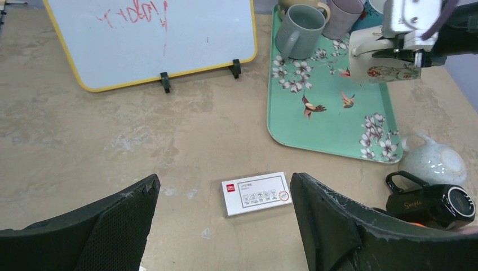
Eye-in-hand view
The green flowered tray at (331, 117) — depth?
A) 25.5 centimetres B) 53.8 centimetres
B
To get my fingers lined up with the green flowered tray, which way and how far do I move sideways?
A) 20.5 centimetres to the right B) 20.5 centimetres to the left
A
